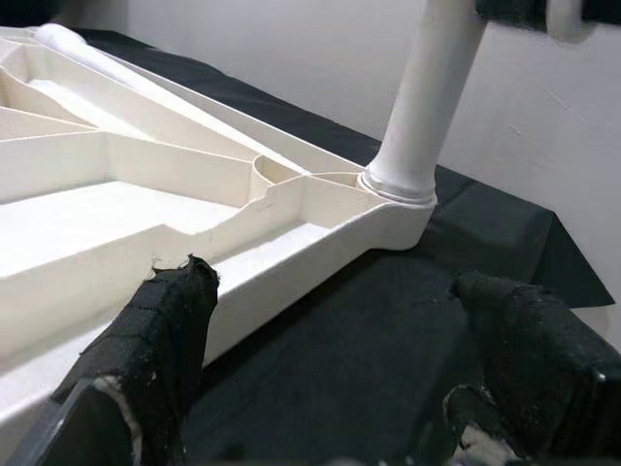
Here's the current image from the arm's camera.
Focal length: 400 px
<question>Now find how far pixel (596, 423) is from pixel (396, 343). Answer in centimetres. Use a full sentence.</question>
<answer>Pixel (396, 343) and pixel (596, 423) sit about 16cm from each other.</answer>
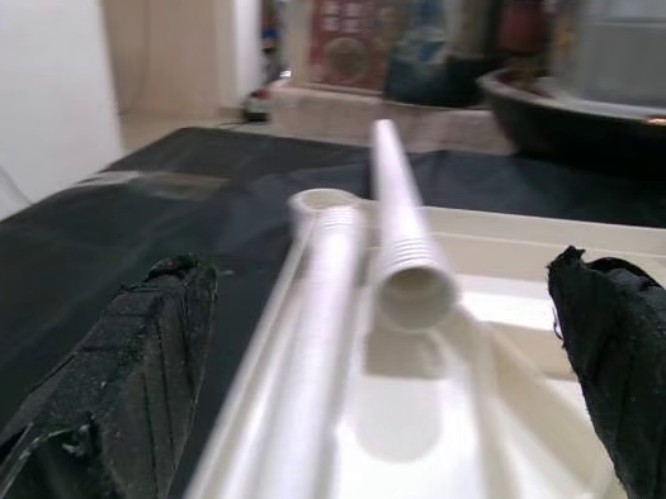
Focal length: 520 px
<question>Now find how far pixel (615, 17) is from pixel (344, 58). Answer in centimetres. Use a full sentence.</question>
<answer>Pixel (344, 58) and pixel (615, 17) sit about 55cm from each other.</answer>
